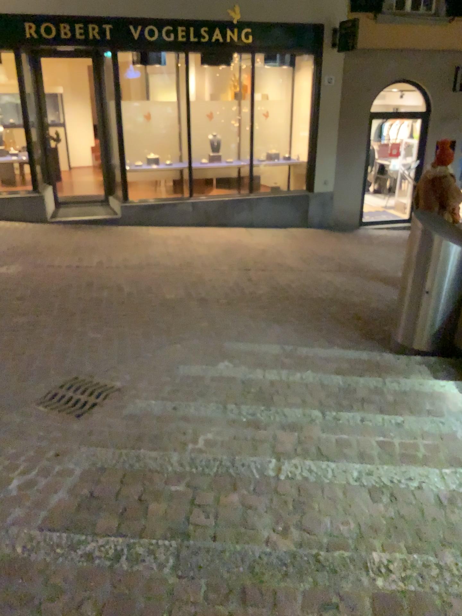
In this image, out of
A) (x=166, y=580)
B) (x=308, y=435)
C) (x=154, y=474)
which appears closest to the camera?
(x=166, y=580)

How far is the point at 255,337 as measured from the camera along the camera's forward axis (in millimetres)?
4480

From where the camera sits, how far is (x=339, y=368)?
383 cm

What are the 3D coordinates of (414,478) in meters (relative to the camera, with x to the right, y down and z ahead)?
(0.82, 0.79, 2.30)

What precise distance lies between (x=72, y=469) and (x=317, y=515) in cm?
114

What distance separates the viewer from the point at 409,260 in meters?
4.21

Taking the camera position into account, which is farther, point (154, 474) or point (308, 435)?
point (308, 435)

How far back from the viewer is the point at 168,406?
10.2ft

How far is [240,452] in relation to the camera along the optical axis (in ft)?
8.44

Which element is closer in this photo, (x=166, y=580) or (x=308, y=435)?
(x=166, y=580)

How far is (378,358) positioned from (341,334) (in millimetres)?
629

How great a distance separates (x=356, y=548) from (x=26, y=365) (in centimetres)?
257

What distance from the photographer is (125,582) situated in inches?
67.9

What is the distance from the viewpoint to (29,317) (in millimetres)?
4453

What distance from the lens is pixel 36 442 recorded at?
2652 mm

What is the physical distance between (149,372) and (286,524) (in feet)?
5.96

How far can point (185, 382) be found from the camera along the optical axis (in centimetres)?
348

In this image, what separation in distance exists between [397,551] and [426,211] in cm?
278

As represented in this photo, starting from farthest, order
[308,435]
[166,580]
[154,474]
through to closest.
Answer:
[308,435]
[154,474]
[166,580]

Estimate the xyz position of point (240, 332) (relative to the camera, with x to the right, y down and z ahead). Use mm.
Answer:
(94, 272, 4570)

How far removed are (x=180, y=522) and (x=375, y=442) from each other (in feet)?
3.72

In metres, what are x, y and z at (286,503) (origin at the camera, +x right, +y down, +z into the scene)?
(0.23, 0.84, 2.15)
